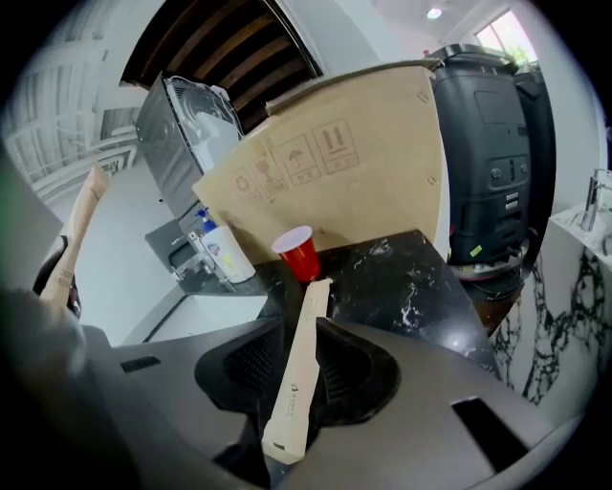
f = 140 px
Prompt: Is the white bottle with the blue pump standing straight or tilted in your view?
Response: It looks tilted in this view.

Prompt: Determine the distance from the red cup seen at (298, 252) to pixel (271, 260). Roughly is fine.
Response: Estimated: 18 cm.

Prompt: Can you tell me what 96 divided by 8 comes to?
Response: 96 divided by 8 is 12.

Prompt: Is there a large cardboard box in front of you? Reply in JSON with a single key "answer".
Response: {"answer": "yes"}

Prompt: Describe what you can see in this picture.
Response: A fisheye view from a gripper shows a dark marbled surface with a red and white cup, a white pump bottle and a big cardboard panel with printed symbols, with large black equipment on the right.

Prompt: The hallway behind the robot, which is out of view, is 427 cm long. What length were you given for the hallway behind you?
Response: 427 cm

